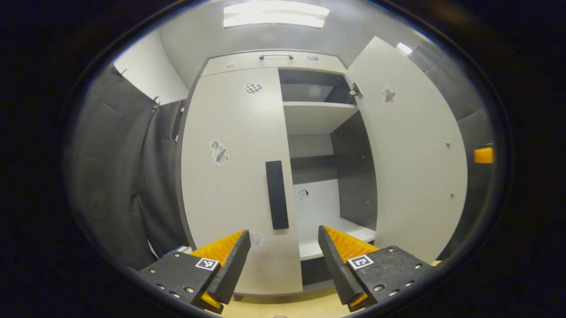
**Question:** Estimate, in the real 3D scene, the distance from the spot at (353,254) to the shoe cabinet at pixel (274,59). (in cm) Round it. Answer in a sentence.
**Answer:** My estimate is 61 cm.

**Question:** Estimate, in the real 3D scene, the distance from the spot at (307,95) to the spot at (359,220). (in cm) Round it. Answer in a sentence.
**Answer:** My estimate is 62 cm.

**Question:** Estimate, in the real 3D scene, the distance from the spot at (292,69) to the spot at (301,55). (in cm) Round it. Answer in a sentence.
**Answer:** My estimate is 13 cm.

**Question:** Estimate, in the real 3D scene, the distance from the spot at (381,169) to the spot at (260,81). (in cm) Round it. Answer in a sentence.
**Answer:** My estimate is 46 cm.

